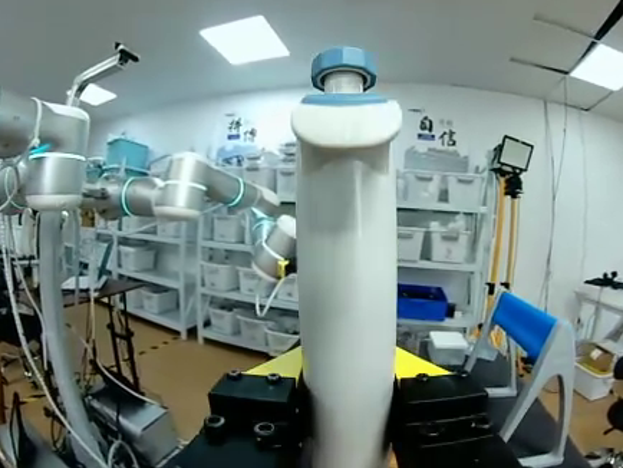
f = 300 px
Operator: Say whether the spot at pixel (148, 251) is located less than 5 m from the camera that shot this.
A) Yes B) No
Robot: A
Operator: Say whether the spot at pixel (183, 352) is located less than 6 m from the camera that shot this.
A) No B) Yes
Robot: B
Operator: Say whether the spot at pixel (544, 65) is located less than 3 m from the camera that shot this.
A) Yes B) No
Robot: A
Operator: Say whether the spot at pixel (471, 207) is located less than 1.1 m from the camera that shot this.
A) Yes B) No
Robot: B
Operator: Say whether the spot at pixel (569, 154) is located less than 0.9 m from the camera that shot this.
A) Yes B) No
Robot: B
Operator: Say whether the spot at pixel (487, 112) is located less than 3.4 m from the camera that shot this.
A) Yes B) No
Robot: A
